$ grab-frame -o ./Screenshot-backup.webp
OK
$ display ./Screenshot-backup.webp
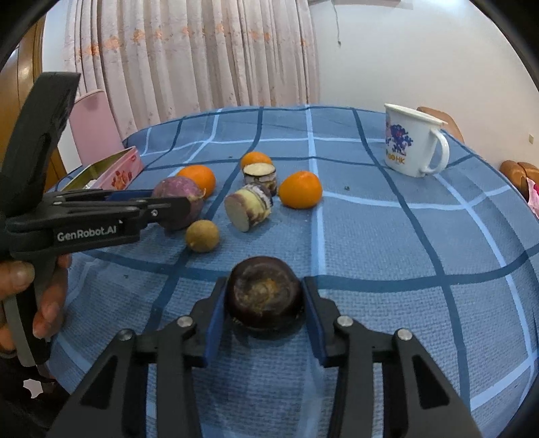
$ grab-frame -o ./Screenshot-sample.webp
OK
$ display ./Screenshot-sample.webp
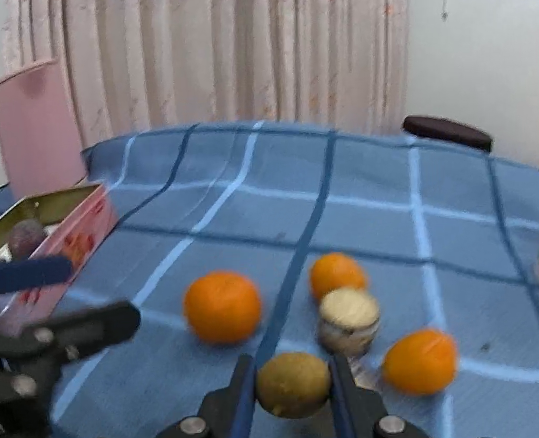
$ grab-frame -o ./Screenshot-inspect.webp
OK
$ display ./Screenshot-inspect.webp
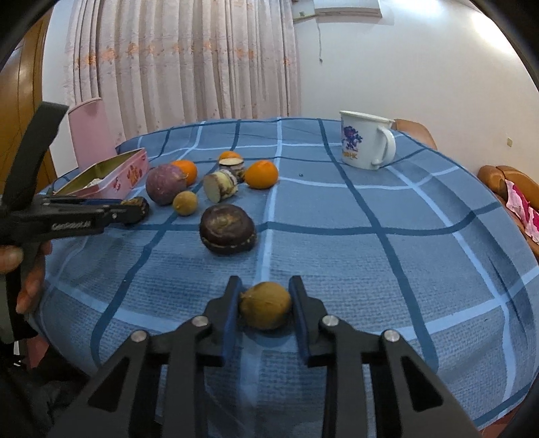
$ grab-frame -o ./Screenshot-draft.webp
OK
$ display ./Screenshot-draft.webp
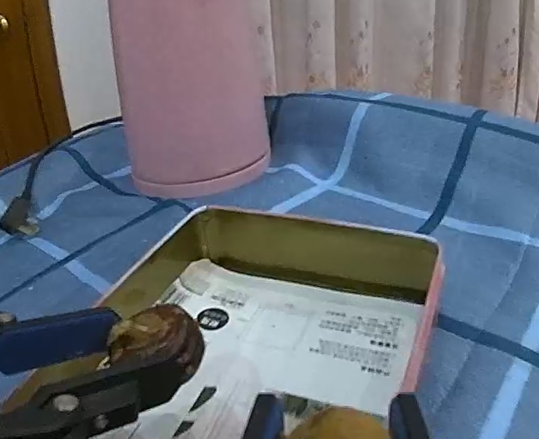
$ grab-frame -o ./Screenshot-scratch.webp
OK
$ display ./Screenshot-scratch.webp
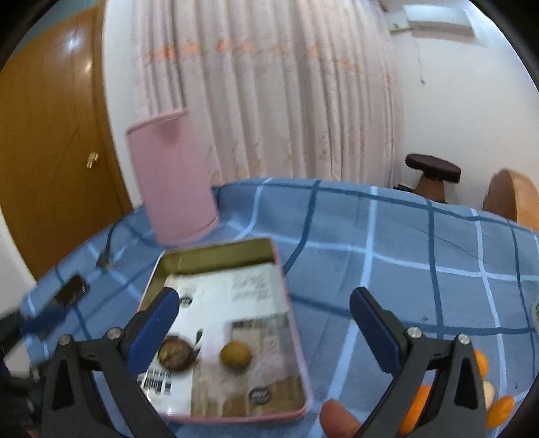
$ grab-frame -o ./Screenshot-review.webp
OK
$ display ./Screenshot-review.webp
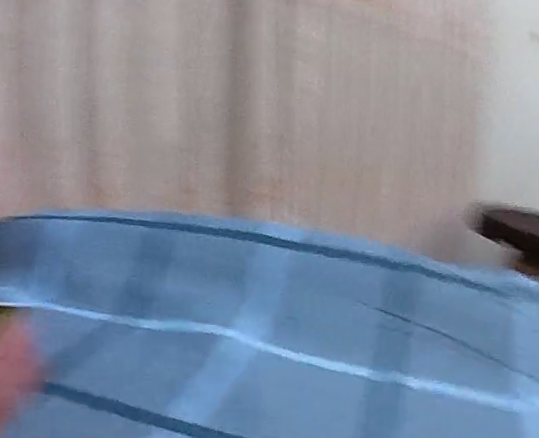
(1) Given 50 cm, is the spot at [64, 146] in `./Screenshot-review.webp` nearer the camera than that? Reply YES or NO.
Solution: NO
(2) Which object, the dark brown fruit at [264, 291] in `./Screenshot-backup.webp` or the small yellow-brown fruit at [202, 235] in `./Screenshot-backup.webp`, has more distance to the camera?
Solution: the small yellow-brown fruit
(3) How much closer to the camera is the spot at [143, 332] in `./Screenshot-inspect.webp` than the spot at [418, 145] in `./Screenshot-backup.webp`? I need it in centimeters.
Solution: 14 cm
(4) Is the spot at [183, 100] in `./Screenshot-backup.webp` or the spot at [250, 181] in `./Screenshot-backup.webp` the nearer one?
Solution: the spot at [250, 181] in `./Screenshot-backup.webp`
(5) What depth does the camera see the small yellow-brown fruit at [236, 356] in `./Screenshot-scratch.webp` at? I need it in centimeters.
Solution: about 15 cm
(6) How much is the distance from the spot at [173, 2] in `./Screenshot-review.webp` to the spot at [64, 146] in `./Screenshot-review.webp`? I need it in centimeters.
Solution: about 48 cm
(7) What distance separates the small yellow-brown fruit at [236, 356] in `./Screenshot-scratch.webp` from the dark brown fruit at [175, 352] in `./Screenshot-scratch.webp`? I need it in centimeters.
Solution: about 6 cm
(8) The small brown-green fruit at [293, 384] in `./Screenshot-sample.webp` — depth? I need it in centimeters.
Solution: about 10 cm
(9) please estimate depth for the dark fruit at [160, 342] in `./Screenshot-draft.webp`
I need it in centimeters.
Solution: about 16 cm
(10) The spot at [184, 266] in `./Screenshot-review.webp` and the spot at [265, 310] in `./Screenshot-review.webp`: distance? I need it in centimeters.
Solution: about 8 cm
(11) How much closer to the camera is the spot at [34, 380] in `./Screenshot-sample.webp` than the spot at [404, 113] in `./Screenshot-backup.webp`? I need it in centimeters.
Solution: 13 cm
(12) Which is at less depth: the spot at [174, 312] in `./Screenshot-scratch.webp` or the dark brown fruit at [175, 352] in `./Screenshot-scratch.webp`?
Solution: the spot at [174, 312] in `./Screenshot-scratch.webp`
